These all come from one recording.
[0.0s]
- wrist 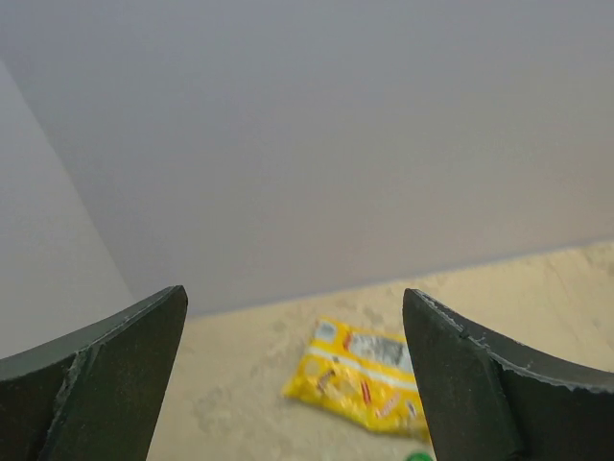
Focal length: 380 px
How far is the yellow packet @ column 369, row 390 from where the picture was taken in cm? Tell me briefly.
Maybe 56.7 cm.
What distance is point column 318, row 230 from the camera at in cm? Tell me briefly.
67.0 cm, roughly.
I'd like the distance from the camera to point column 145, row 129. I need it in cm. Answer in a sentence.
It's 52.6 cm away.
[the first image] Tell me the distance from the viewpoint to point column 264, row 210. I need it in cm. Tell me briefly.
Estimated at 63.1 cm.
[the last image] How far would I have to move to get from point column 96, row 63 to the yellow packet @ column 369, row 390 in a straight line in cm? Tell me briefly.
58.9 cm or so.
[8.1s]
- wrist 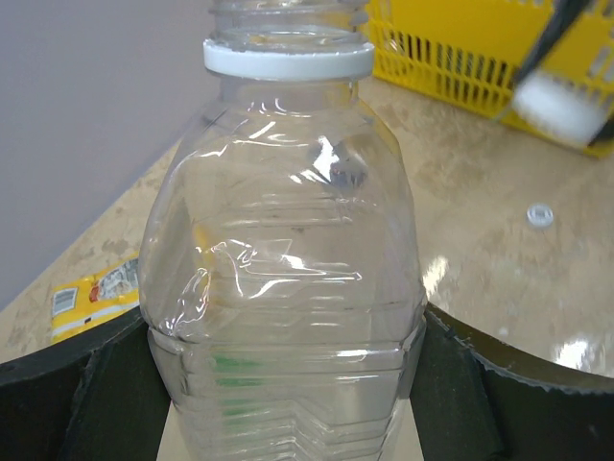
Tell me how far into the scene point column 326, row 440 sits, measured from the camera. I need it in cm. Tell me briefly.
Somewhere near 10.5 cm.
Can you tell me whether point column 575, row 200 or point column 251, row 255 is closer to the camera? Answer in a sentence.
Point column 251, row 255 is nearer the lens.
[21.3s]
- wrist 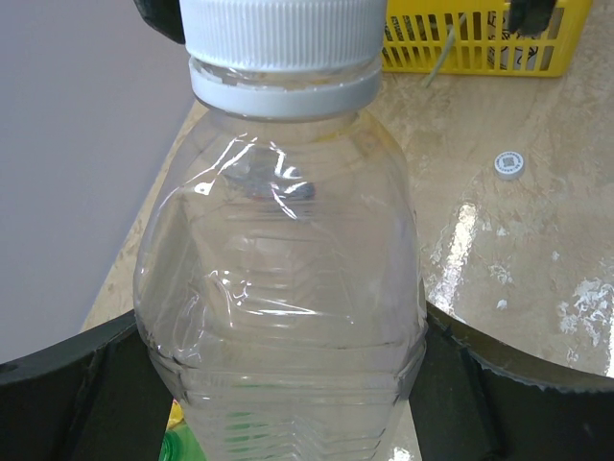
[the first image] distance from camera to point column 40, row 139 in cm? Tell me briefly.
Depth: 50.0 cm.
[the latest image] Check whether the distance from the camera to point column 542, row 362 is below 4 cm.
no
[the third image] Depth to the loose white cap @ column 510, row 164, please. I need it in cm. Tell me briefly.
Approximately 40.9 cm.
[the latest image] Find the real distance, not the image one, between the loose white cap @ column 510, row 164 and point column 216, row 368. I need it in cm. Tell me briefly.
Roughly 41.4 cm.
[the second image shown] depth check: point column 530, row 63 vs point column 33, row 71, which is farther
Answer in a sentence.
My answer is point column 33, row 71.
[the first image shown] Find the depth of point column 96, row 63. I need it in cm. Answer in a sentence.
I'd estimate 46.9 cm.
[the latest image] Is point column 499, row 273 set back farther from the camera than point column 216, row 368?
yes
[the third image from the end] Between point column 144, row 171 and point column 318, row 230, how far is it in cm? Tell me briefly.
Around 29.8 cm.
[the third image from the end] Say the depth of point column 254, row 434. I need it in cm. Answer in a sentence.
Point column 254, row 434 sits about 55.5 cm away.
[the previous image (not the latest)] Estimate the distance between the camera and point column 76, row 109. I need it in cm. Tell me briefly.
Around 52.5 cm.
